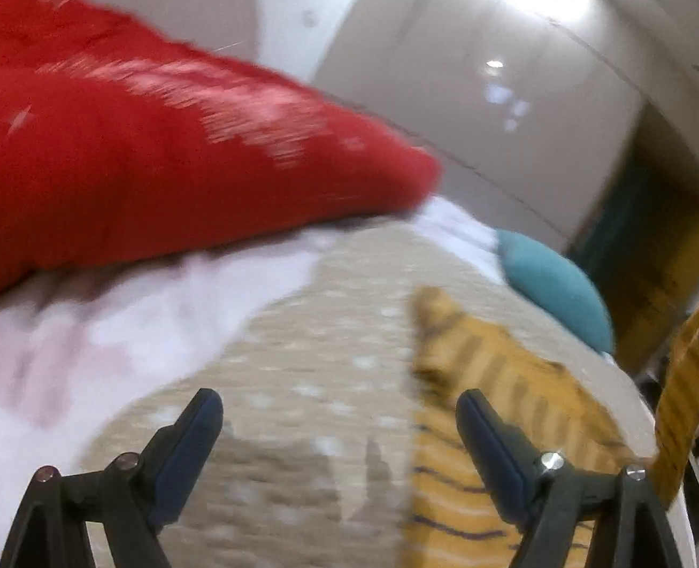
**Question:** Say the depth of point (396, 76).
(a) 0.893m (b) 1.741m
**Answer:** b

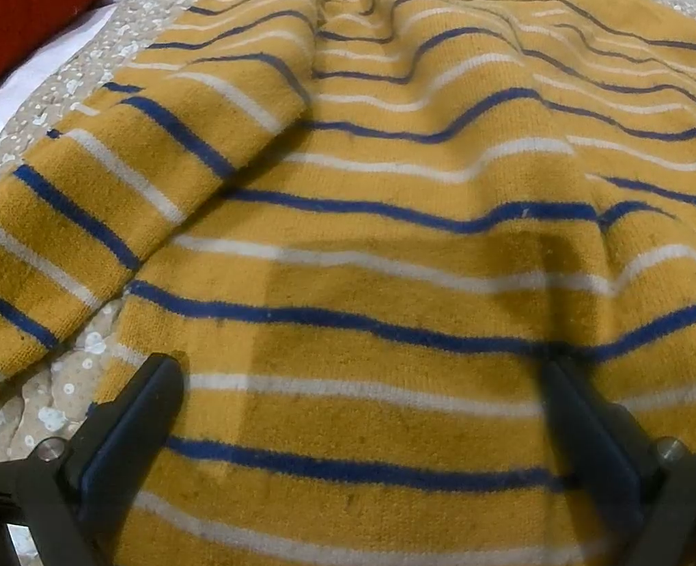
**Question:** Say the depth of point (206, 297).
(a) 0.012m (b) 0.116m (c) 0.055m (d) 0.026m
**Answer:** b

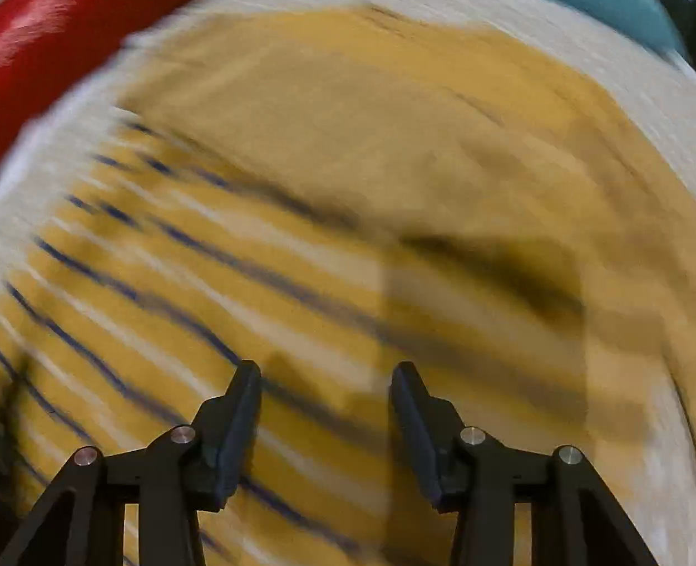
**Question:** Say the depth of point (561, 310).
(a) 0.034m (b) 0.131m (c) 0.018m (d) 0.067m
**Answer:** b

